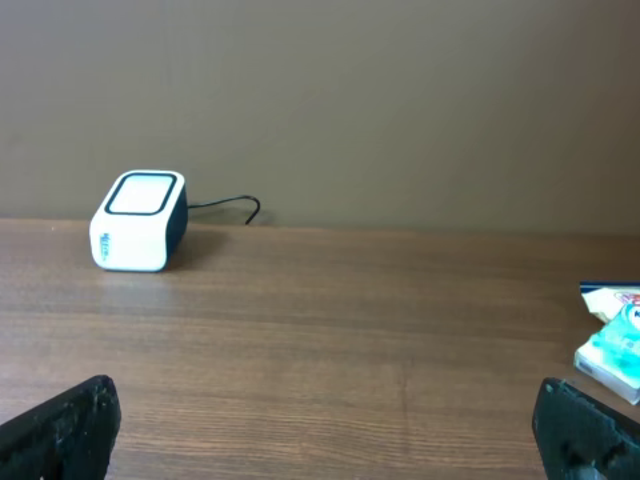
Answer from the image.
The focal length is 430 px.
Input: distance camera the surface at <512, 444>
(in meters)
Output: 0.302 meters
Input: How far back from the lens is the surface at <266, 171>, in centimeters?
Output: 61.7 centimeters
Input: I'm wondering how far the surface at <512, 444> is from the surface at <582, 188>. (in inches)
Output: 17.5 inches
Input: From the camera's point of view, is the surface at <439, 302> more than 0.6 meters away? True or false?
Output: false
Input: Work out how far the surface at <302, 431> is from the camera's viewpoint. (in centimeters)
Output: 31.1 centimeters
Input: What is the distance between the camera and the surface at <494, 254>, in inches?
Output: 22.4 inches
